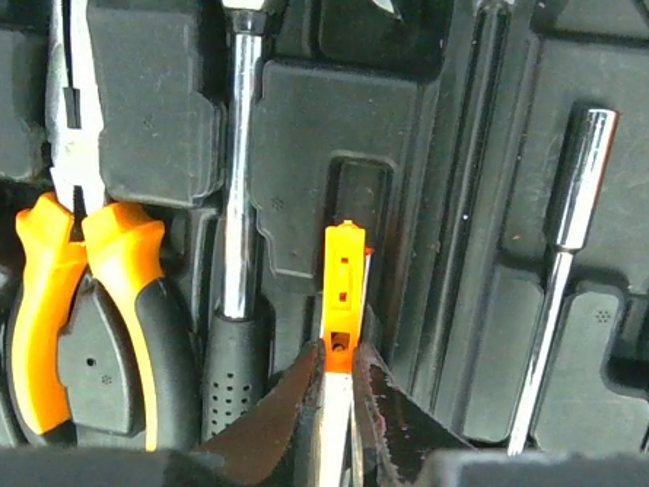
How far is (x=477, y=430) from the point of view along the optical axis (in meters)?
0.157

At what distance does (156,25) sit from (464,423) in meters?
0.131

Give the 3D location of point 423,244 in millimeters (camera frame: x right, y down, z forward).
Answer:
(24, 0, 140)

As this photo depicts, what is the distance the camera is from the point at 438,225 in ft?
0.449

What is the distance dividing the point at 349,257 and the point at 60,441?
0.126 m

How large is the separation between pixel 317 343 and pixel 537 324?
0.190 ft

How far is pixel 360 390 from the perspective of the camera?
0.354 feet

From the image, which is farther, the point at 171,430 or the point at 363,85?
the point at 171,430

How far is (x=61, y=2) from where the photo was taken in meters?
0.153

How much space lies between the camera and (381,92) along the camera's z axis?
0.135 metres

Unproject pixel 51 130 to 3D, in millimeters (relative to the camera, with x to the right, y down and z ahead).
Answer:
(-75, -31, 161)

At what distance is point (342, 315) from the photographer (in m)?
0.140

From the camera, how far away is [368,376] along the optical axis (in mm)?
113

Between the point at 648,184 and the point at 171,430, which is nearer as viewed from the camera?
the point at 648,184

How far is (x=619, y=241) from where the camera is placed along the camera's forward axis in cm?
14.4

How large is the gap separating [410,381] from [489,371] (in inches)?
0.86

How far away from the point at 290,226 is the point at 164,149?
0.038 metres

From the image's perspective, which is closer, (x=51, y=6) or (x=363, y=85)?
(x=363, y=85)

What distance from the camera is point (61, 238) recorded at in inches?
6.47

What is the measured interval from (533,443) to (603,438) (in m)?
0.019

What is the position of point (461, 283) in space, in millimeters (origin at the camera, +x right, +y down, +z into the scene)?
(34, 10, 140)
